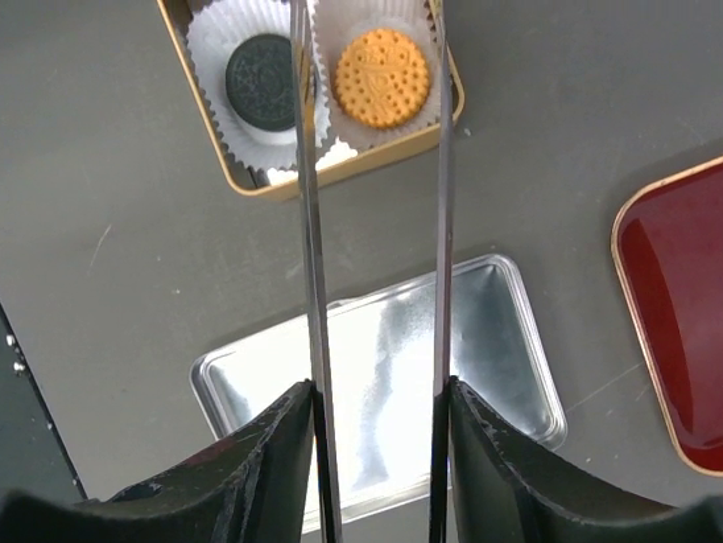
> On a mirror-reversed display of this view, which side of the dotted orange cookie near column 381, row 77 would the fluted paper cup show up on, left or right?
right
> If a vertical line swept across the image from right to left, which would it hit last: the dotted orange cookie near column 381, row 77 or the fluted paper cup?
the fluted paper cup
